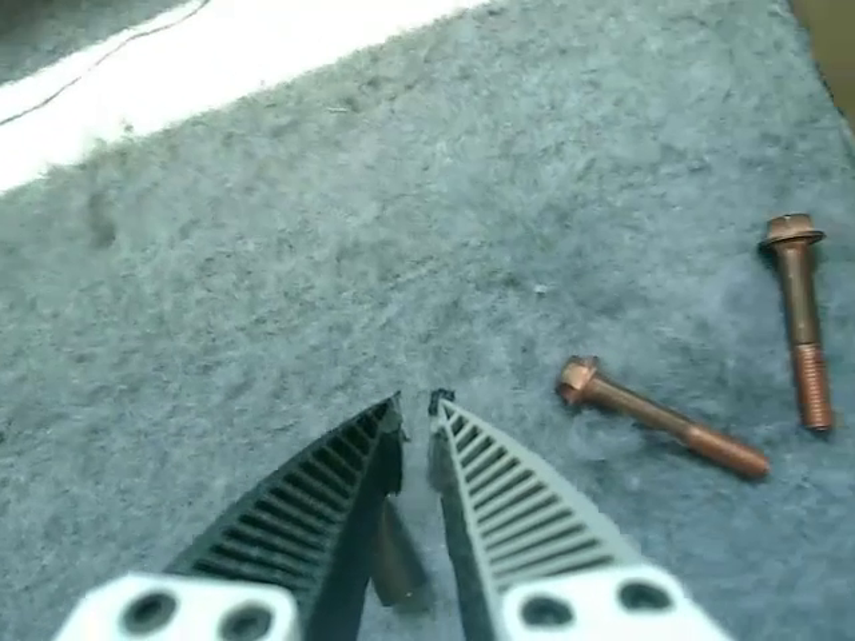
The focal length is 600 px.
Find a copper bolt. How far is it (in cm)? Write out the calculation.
Location: (583, 383)
Opposite edges: (562, 371), (763, 455)
Apparent size = √((763 − 562)² + (455 − 371)²) = 218 px
Actual size ≈ 7.2 cm
Distance = focal length × actual size ÷ apparent size = 600 × 7.2 ÷ 218 = 19.8 cm
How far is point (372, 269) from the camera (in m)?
0.242
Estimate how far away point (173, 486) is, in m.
0.236
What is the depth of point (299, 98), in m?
0.264
